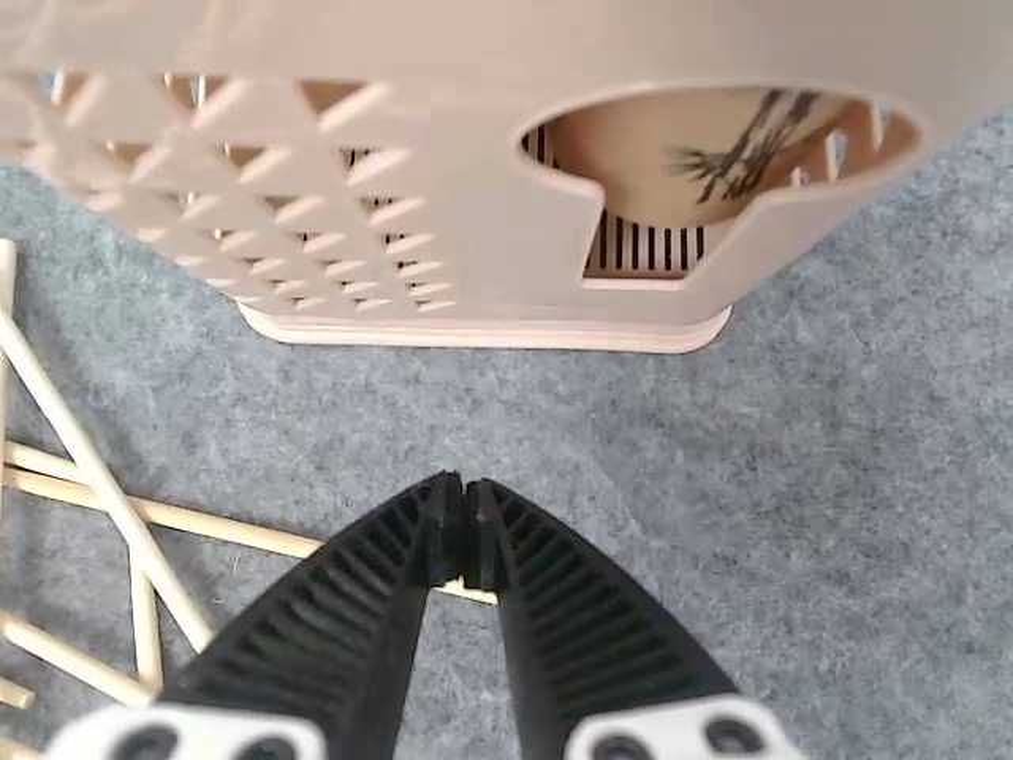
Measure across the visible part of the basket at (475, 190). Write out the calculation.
Real span ≈ 12.4 cm
Edge pixels: (40, 176), (898, 176)
Apparent span = 898 − 40 = 858 px
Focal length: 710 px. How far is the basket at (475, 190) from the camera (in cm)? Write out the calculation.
Distance = focal length × real span / apparent span = 710 × 12.4 / 858 = 10.3 cm
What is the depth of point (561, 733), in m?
0.075
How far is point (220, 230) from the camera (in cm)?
12.8
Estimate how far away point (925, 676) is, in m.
0.191
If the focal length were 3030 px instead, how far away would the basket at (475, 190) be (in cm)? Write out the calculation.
Distance = focal length × real span / apparent span = 3030 × 12.4 / 858 = 43.8 cm
